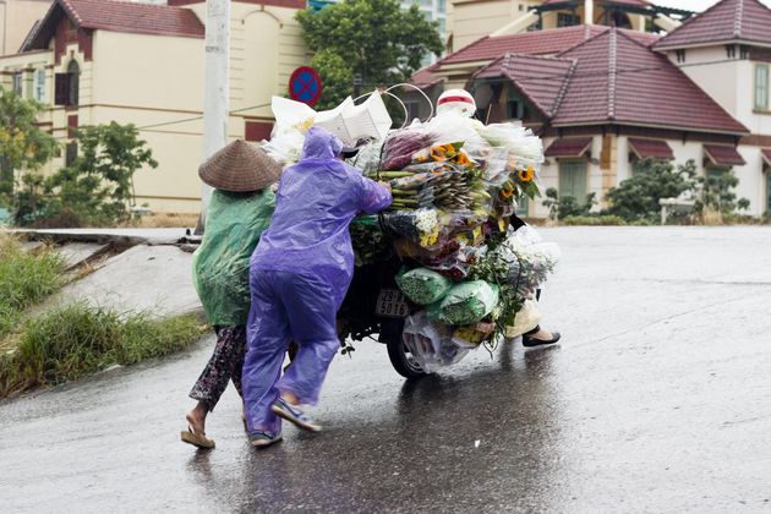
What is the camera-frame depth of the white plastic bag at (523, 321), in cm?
1024.2
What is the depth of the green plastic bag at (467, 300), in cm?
907.0
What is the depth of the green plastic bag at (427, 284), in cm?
900.8
